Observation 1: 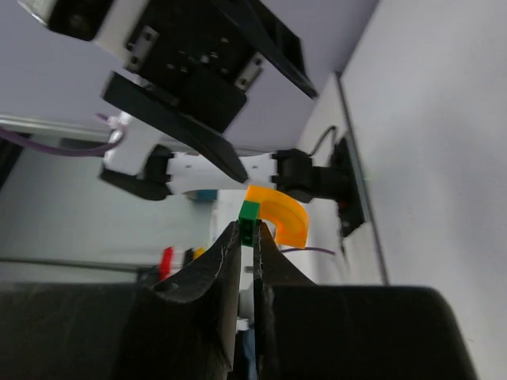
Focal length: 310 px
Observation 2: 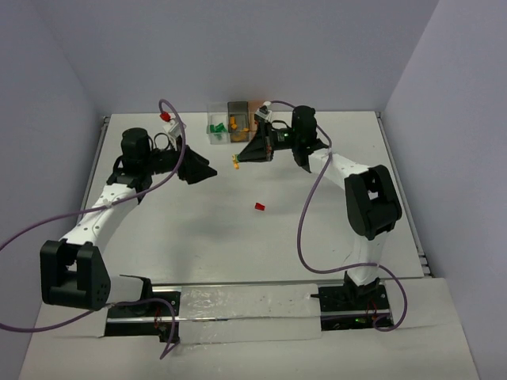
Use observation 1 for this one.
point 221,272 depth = 0.084 meters
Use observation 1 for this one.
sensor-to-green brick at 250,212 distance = 0.136 meters
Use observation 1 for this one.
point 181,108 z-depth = 0.253 meters
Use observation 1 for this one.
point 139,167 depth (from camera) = 0.512 meters
